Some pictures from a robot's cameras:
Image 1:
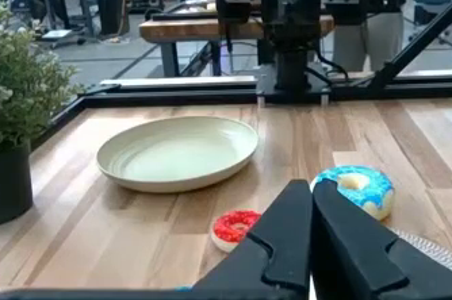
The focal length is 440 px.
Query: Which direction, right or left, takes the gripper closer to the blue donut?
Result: Right.
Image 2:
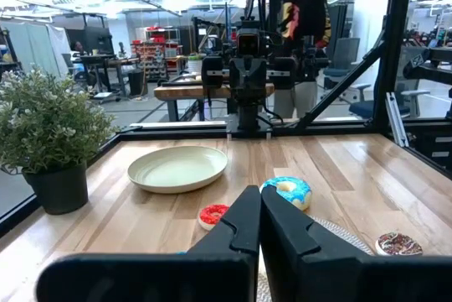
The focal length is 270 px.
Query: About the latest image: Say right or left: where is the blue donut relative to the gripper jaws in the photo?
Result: Right.
